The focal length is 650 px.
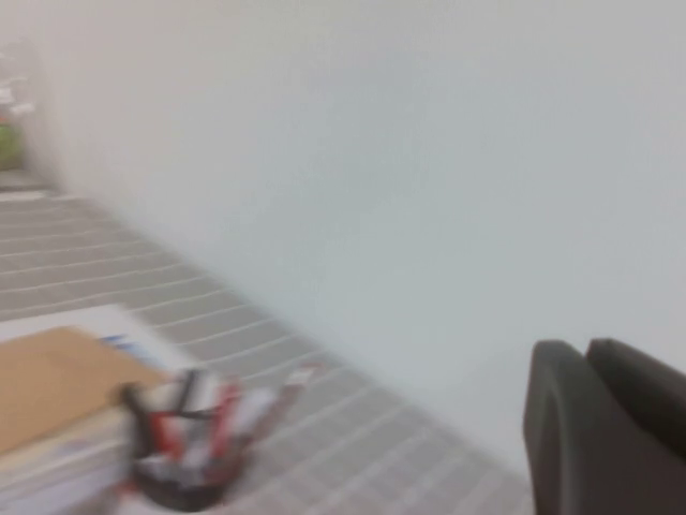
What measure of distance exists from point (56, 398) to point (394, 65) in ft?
1.573

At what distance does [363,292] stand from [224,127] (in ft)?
1.027

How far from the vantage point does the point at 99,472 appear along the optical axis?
0.514m

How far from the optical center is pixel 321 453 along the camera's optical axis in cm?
66.8

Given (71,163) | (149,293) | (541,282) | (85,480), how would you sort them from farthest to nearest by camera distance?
1. (71,163)
2. (149,293)
3. (541,282)
4. (85,480)

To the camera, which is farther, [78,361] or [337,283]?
[337,283]

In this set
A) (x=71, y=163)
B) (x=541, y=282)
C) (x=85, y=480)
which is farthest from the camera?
(x=71, y=163)

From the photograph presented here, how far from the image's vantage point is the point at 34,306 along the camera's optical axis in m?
0.770

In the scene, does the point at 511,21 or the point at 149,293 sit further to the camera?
the point at 149,293

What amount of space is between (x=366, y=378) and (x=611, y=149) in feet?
1.337

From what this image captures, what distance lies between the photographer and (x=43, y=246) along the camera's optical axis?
929 millimetres

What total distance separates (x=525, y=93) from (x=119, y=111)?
67.4 centimetres

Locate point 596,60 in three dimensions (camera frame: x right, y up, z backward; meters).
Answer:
(0.230, 0.180, -0.574)

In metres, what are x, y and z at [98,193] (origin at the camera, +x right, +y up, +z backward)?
(-0.402, 0.121, -1.110)

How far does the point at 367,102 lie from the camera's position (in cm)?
75.1

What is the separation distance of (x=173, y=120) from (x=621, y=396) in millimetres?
950

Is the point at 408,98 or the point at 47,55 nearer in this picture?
the point at 408,98

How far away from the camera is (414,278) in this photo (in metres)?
0.761

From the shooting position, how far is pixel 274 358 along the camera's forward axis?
0.816 meters

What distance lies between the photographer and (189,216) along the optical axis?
0.986 meters

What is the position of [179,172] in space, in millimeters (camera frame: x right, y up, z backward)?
(-234, 140, -983)

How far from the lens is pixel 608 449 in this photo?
78 millimetres

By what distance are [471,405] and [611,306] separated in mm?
201
